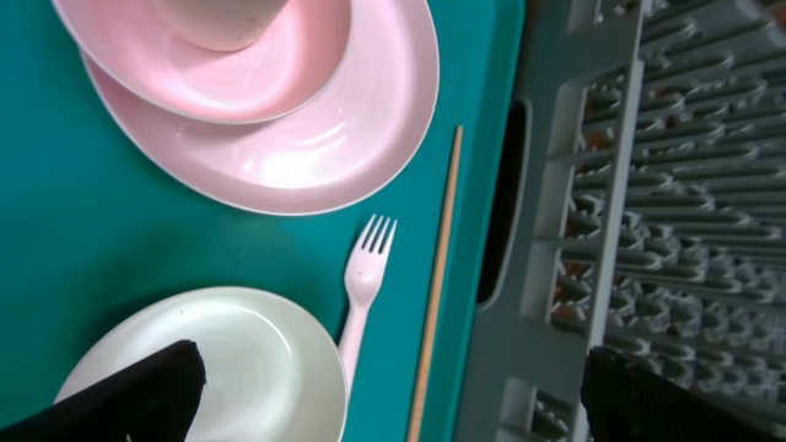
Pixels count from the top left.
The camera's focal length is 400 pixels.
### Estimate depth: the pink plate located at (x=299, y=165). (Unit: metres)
From the lens, the pink plate located at (x=299, y=165) is about 0.228 m away.

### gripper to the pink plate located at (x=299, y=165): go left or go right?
Relative to the end effector, the pink plate located at (x=299, y=165) falls on the left.

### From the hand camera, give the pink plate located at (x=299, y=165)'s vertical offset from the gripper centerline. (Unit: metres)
To line the gripper up with the pink plate located at (x=299, y=165) in its own frame, it must move 0.001 m up.

